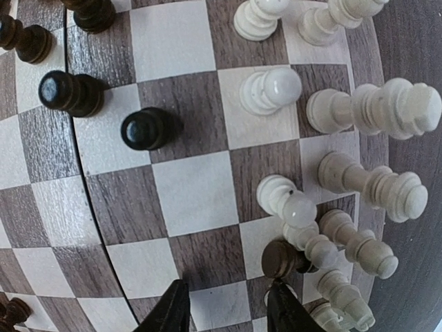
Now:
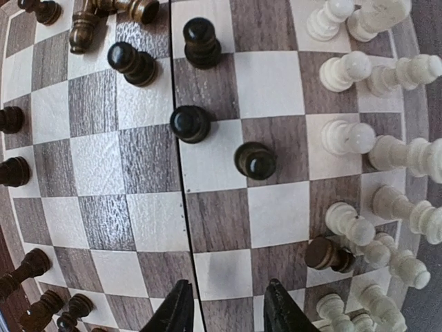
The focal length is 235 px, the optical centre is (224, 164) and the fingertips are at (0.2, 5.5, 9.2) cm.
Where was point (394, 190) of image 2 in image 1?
[345, 157]
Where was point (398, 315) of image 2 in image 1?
[363, 307]
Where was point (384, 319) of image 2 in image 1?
[347, 312]
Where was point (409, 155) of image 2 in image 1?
[354, 107]
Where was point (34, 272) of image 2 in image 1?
out of view
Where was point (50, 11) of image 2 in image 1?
out of view
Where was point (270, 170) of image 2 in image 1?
[151, 136]
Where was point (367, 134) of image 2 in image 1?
[288, 81]
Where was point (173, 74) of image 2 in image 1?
[66, 44]
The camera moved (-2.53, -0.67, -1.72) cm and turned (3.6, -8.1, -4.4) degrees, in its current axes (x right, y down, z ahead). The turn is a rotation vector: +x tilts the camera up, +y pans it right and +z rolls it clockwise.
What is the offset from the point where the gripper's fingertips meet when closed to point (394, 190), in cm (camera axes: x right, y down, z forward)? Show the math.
Match in image 1: (345, 157)
Lens distortion: too large to triangulate
Depth by eye ≈ 9.8 cm
Right of the camera ≈ 8.7 cm
Down from the camera ≈ 1.3 cm
From the fingertips = (right, down, depth) - fingertips = (8.7, 1.3, 9.8) - (0.2, 5.5, 9.2) = (8.5, -4.2, 0.6) cm
Is that point where the fingertips would close? no
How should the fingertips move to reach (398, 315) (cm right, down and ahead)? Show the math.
Match in image 1: (363, 307)
Lens distortion: too large to triangulate
Depth by eye ≈ 8.2 cm
Right of the camera ≈ 9.2 cm
Down from the camera ≈ 8.0 cm
From the fingertips = (right, down, depth) - fingertips = (9.2, 8.0, 8.2) - (0.2, 5.5, 9.2) = (9.0, 2.5, -1.0) cm
Is that point where the fingertips would close? no
